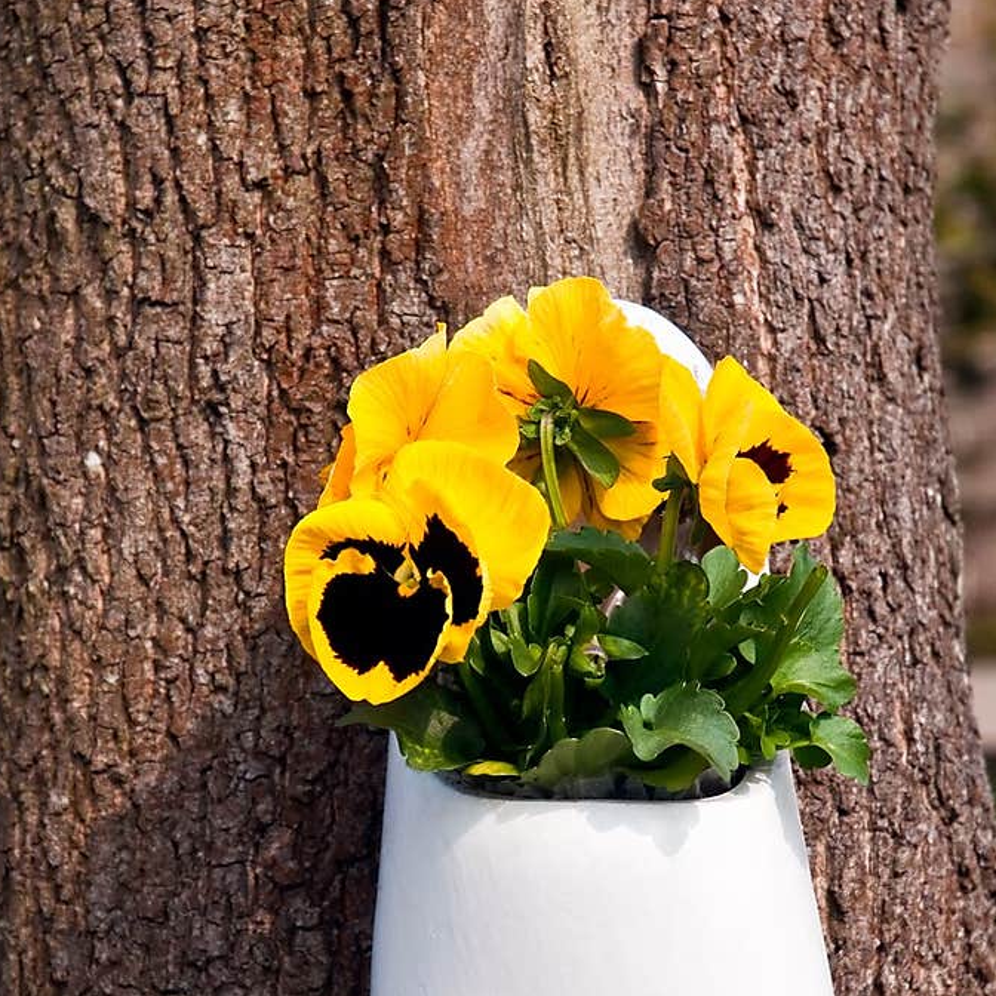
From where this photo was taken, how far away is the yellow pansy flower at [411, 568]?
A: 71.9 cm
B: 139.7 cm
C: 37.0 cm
A
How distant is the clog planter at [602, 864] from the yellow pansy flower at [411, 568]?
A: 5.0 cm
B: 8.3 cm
B
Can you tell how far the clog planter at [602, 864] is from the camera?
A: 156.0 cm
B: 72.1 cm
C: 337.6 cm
B
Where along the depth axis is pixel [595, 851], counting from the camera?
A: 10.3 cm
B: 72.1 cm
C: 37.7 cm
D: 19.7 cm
B
